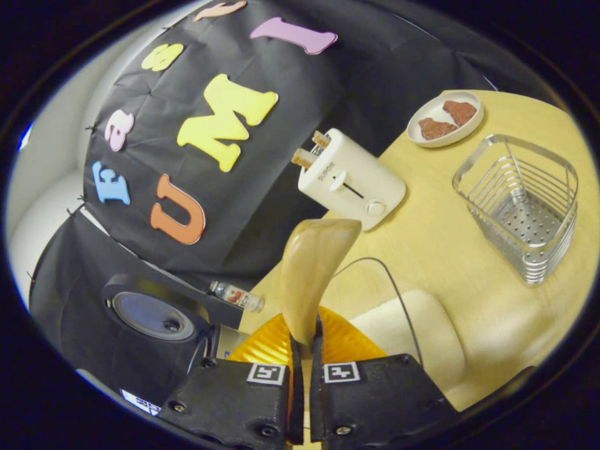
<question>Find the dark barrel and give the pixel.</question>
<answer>Can't see any dark barrel</answer>
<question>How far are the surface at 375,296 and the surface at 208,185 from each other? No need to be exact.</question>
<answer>71 cm</answer>
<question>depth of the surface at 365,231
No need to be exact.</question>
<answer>40 cm</answer>
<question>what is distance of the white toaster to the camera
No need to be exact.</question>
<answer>31 cm</answer>
